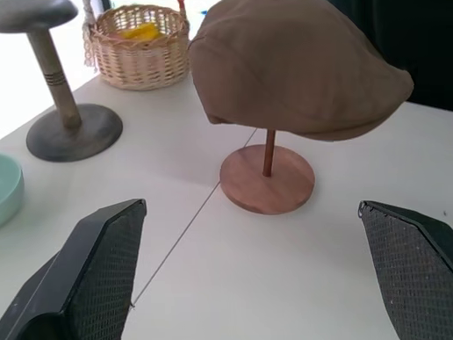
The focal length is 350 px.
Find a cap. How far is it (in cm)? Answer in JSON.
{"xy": [301, 60], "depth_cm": 30.4}
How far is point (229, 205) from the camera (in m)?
0.465
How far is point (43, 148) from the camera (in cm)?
53.8
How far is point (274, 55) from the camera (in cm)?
30.7
